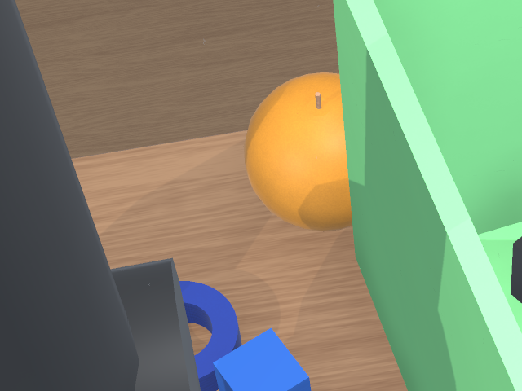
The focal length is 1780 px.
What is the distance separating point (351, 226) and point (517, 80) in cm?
14.5

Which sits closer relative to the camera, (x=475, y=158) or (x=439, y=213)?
(x=439, y=213)

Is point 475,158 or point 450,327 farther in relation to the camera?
point 475,158

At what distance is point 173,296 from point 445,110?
0.223 metres

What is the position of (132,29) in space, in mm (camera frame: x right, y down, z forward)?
(-151, -195, 2093)

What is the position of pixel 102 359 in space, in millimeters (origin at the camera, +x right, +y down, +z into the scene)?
(-50, 52, 562)

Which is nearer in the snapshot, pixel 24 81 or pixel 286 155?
pixel 24 81

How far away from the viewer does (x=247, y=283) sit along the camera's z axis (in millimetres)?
898

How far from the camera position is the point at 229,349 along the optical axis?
85.5 centimetres

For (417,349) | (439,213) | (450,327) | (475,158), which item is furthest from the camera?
(475,158)

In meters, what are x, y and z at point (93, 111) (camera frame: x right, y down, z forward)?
(-0.191, -0.096, 2.029)

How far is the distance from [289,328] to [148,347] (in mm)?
267

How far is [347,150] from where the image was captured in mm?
821

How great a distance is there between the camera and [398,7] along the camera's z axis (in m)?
0.741

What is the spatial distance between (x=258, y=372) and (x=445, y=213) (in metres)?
0.210

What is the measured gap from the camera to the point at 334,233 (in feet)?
2.988

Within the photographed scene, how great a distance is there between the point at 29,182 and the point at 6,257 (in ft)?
0.079

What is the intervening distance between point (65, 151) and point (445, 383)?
29.9 cm

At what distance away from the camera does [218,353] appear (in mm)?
854

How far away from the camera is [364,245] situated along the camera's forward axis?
0.859 m

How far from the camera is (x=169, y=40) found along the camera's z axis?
2079 mm

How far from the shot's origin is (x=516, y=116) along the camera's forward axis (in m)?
0.827

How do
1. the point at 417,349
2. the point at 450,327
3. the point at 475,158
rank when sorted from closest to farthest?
the point at 450,327, the point at 417,349, the point at 475,158
